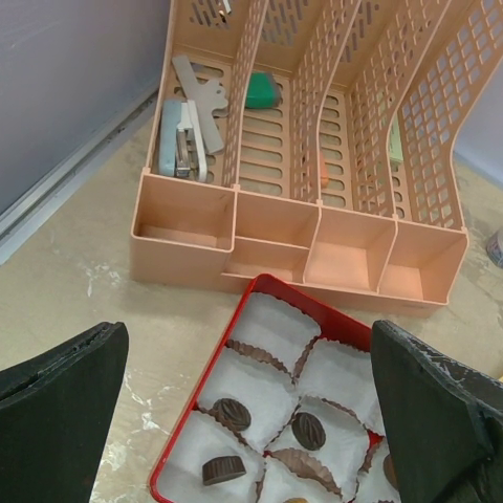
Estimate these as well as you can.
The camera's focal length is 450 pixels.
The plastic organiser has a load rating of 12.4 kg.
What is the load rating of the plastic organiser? The load rating of the plastic organiser is 12.4 kg.
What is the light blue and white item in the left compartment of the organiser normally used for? Fastening sheets of paper together
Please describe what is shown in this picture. Two dark gripper fingers are seen above a red box holding a few chocolates in paper-lined compartments, next to a peach-coloured plastic organiser containing a stapler and other small items.
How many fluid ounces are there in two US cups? 16 US fluid ounces
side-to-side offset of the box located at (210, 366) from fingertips 4.2 centimeters left
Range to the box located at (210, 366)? 36.9 centimeters
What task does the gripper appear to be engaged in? The gripper appears to be positioned over a box of chocolates, possibly to pick up or place a chocolate.
